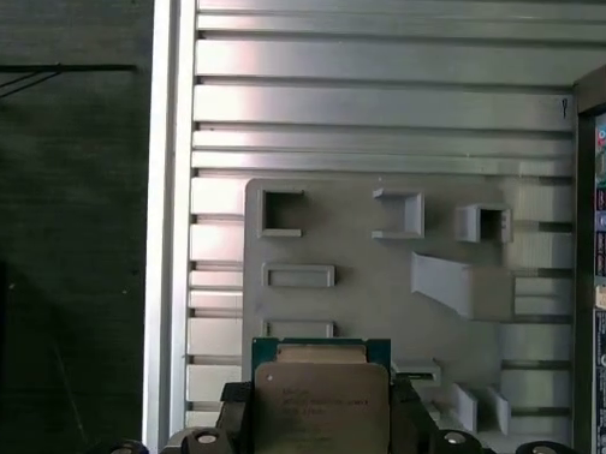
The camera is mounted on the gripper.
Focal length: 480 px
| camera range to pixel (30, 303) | 123.6 cm |
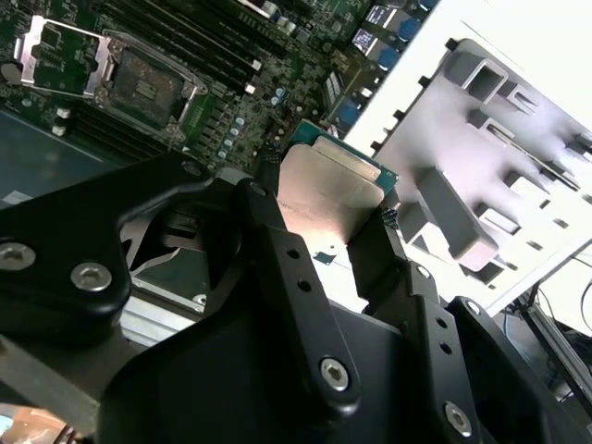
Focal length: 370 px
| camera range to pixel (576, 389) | 108.1 cm |
